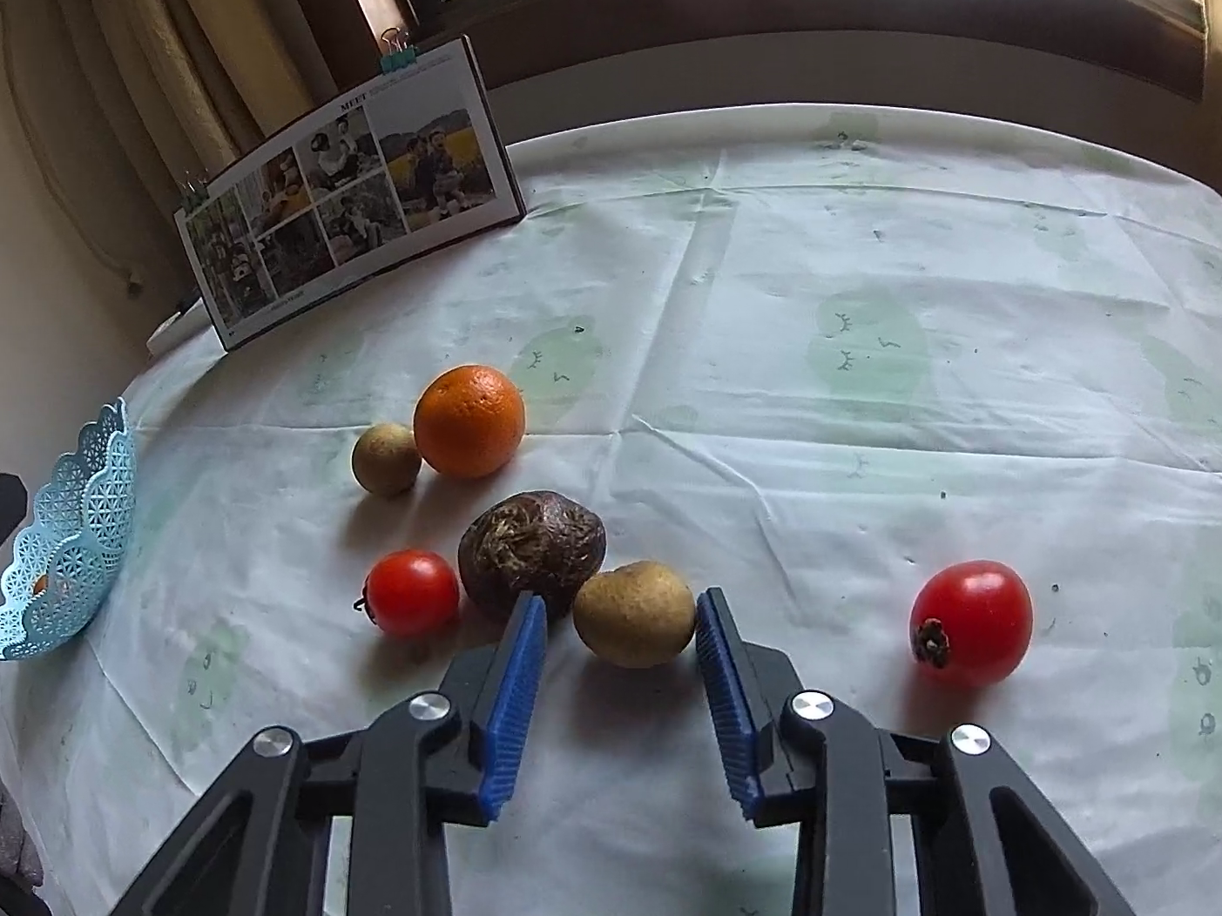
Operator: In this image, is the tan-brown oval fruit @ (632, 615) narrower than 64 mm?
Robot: Yes
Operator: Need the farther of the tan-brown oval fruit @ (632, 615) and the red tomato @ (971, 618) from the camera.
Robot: The tan-brown oval fruit
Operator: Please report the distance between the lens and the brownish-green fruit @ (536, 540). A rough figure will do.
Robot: ~129 mm
